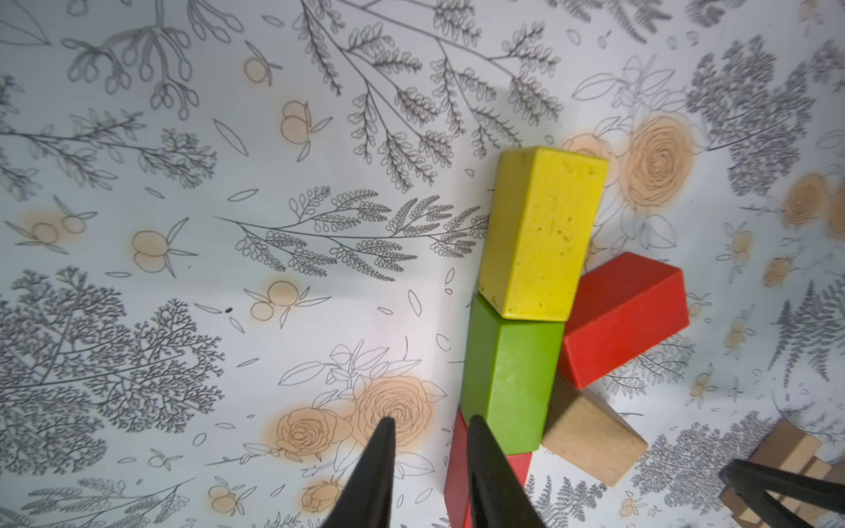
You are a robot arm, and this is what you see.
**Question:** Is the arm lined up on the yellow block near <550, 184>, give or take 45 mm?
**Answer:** no

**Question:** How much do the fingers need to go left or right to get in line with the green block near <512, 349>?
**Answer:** right: 34 mm

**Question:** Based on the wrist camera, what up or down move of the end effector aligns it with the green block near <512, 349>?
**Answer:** up: 6 mm

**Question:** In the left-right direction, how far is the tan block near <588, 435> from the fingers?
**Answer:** right: 77 mm

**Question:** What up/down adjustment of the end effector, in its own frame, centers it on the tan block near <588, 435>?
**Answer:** down: 45 mm

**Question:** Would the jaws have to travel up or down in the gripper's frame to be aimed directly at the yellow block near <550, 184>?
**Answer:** up

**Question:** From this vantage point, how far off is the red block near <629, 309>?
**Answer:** 126 mm

